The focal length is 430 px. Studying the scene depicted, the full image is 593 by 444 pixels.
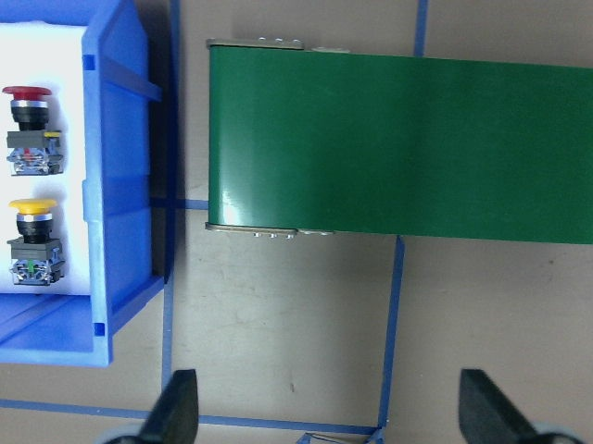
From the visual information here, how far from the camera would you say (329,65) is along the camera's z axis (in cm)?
35.4

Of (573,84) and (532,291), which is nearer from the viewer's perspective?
(573,84)

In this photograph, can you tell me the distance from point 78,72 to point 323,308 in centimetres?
33.0

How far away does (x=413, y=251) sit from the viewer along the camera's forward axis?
1.447ft

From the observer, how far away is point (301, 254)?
0.441 meters

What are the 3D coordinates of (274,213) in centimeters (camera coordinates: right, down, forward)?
(-2.3, -0.7, 37.3)

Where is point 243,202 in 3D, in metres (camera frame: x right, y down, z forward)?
(-0.050, -0.017, 0.371)

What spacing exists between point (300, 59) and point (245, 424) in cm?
37.8

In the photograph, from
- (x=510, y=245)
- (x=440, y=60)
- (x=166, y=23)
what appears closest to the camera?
(x=440, y=60)

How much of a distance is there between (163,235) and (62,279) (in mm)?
108

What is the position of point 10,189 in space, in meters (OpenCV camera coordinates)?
(-0.283, -0.031, 0.417)

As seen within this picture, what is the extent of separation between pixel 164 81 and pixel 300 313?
269 mm

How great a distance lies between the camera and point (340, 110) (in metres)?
0.361

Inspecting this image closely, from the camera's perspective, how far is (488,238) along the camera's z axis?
1.239 ft

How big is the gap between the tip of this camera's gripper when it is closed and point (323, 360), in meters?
0.310

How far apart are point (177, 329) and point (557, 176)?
1.286 feet

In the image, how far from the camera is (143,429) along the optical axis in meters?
0.111

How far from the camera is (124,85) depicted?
32.9 cm

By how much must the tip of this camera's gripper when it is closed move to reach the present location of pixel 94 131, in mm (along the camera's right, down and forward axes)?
(-153, -120, 132)

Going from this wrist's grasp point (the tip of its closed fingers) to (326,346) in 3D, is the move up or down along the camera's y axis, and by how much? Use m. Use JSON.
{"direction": "down", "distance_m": 0.075}

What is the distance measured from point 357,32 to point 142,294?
0.317 m

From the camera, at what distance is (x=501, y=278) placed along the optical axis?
446 mm

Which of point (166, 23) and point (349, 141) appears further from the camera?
point (166, 23)

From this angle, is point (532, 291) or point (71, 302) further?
point (532, 291)

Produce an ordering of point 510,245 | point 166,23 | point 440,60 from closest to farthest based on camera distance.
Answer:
1. point 440,60
2. point 166,23
3. point 510,245

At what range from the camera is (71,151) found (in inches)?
16.14

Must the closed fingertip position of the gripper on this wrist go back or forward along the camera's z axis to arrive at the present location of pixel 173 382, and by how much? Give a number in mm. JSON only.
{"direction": "back", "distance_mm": 28}
